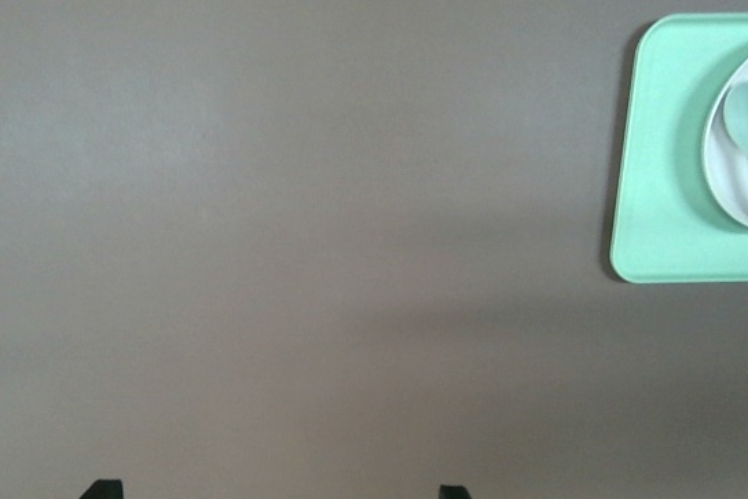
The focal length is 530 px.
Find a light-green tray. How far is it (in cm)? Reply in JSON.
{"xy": [675, 235], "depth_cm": 57.5}
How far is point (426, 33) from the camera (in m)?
0.525
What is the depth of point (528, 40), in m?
0.529
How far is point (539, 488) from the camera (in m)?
0.646
